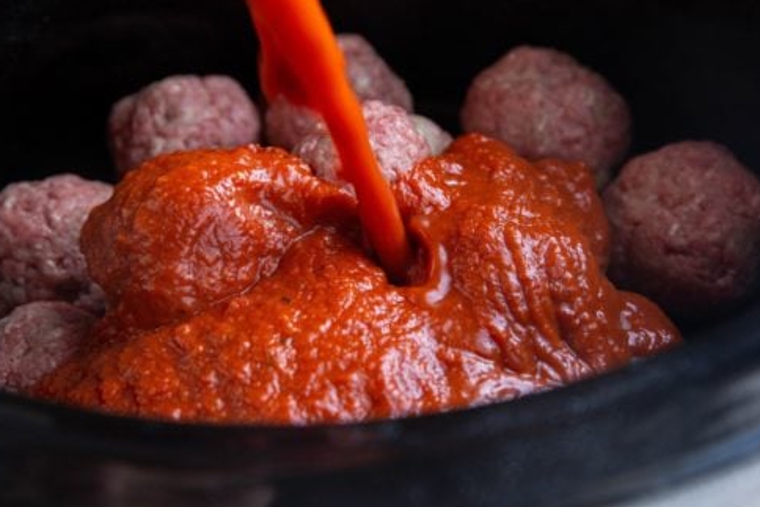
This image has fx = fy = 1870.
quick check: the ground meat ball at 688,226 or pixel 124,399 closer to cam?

I'd say pixel 124,399.

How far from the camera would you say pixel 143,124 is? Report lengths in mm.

Roughly 484 mm.

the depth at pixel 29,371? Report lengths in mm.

Roughly 420 mm from the viewpoint.

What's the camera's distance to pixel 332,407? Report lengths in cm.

37.5 cm.

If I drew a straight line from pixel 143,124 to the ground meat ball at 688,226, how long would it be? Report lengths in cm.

It comes to 14.2 cm.

